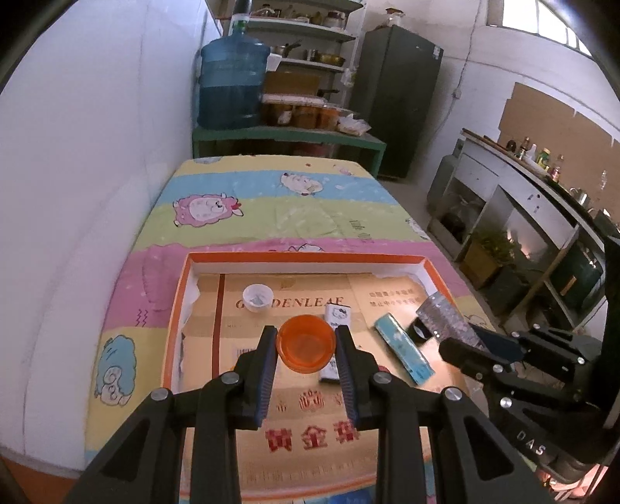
So how far away from us is the striped cartoon cloth at (271, 209) in this picture, in meters?
0.378
Which is closer to where the photo was taken from, the dark fridge at (399, 101) or the orange-rimmed cardboard tray at (310, 258)?
orange-rimmed cardboard tray
Depth estimate for the teal box at (403, 353), please. Report lengths in meters.
0.210
Which one is more in the foreground, the round orange lid at (306, 343) or point (427, 278)?
round orange lid at (306, 343)
I want to know how far point (129, 292) is from the camera. Report lengths in meters.
0.220
Depth ordering question: the green bench at (287, 138) in front of point (279, 223) relative to the camera?
No
Need depth of point (272, 90) from the camera. Report lengths in meters.
0.777
